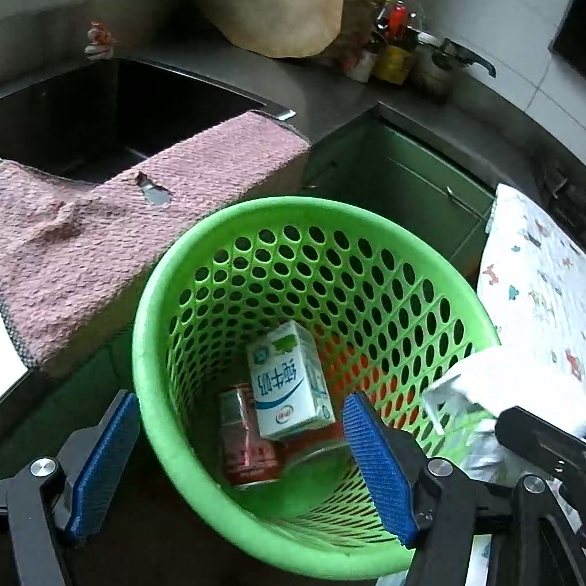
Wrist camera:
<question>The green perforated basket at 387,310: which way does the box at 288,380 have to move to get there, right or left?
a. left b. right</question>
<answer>b</answer>
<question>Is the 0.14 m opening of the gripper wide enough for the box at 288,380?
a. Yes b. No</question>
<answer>a</answer>
